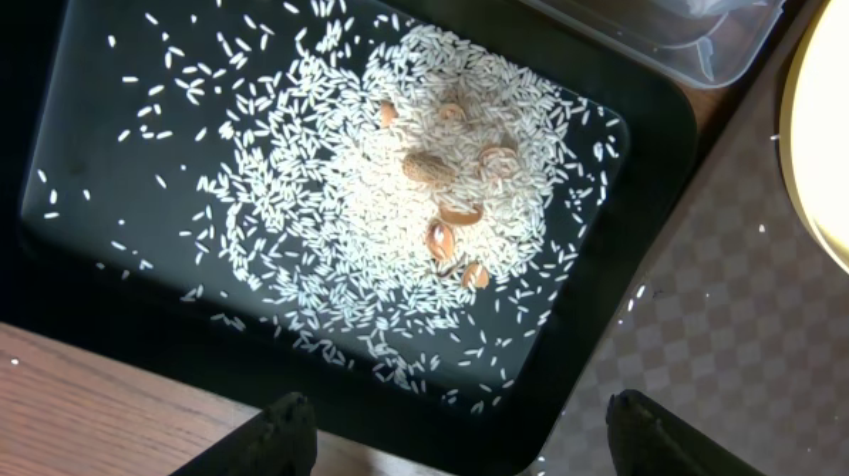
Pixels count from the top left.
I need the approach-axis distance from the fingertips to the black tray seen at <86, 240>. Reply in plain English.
The gripper's remaining advance to be level with the black tray seen at <86, 240> is 12.2 cm.
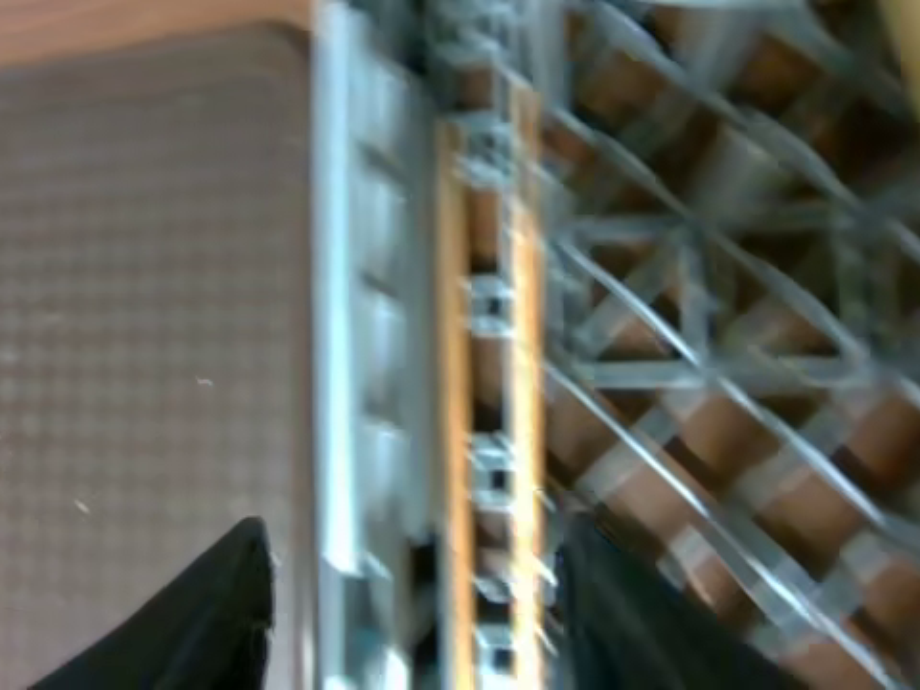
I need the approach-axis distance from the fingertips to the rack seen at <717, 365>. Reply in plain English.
The gripper's remaining advance to be level with the rack seen at <717, 365> is 12.6 cm.
